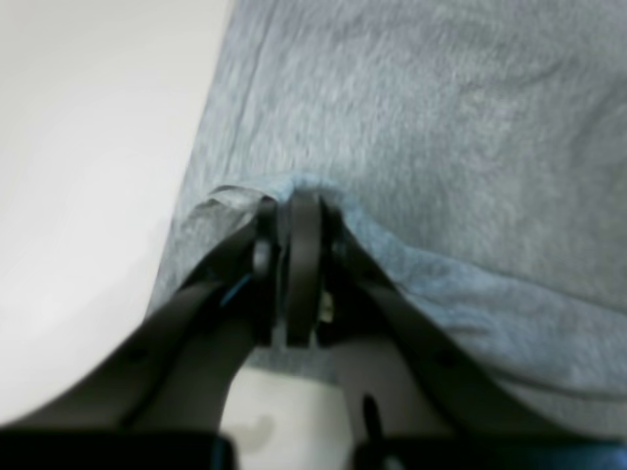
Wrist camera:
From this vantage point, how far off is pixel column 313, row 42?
19.3 centimetres.
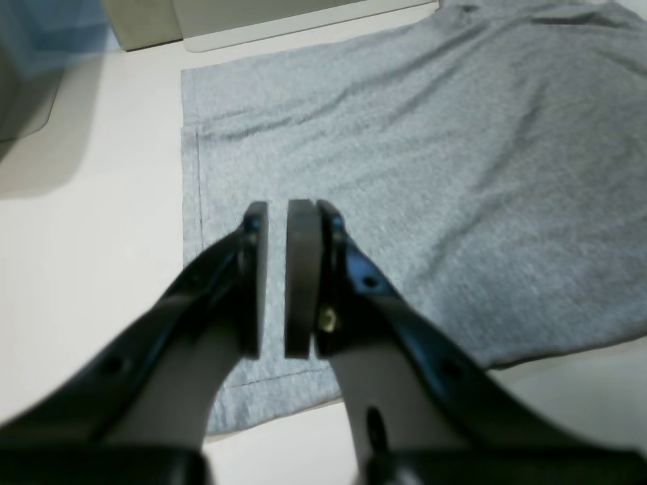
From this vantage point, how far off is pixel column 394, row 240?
31.7 centimetres.
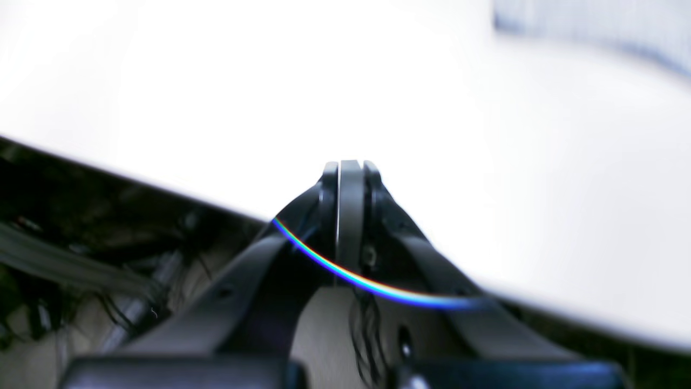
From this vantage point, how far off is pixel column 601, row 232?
15.4 centimetres.
